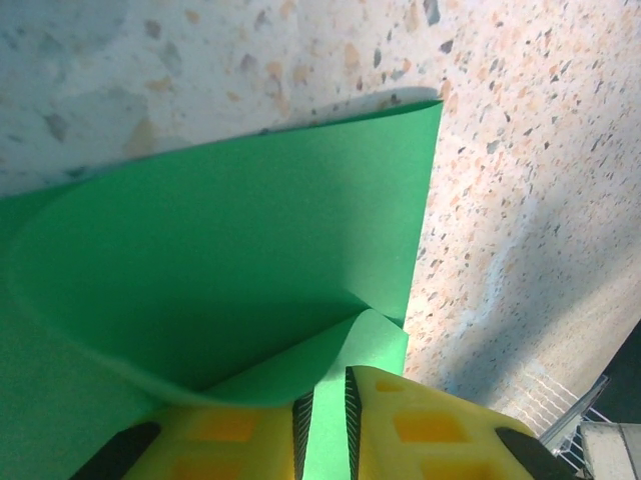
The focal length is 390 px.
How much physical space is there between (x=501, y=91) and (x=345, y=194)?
0.044m

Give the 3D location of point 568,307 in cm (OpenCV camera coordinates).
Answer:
(13.8, 3.8, 21.5)

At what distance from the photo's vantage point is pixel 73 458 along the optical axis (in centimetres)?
6.7

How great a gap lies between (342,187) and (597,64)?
0.282 feet

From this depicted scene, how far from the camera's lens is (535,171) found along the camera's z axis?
111 mm

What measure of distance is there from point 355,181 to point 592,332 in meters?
0.319

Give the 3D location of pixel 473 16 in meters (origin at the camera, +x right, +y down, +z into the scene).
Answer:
(0.027, -0.039, 0.068)

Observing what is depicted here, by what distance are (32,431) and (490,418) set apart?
0.072 m

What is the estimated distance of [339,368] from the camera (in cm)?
9.8

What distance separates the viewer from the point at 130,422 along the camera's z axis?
0.224 feet

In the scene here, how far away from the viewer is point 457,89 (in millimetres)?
75

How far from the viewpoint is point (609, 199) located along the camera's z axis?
0.538ft

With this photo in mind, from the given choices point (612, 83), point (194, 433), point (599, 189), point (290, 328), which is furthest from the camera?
point (599, 189)

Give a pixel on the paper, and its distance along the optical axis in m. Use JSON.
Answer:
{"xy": [230, 230], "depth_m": 0.061}

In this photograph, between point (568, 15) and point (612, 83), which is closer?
point (568, 15)

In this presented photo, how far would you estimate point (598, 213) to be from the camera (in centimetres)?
16.6

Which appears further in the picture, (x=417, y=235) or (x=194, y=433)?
(x=417, y=235)

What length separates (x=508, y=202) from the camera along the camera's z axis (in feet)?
0.363
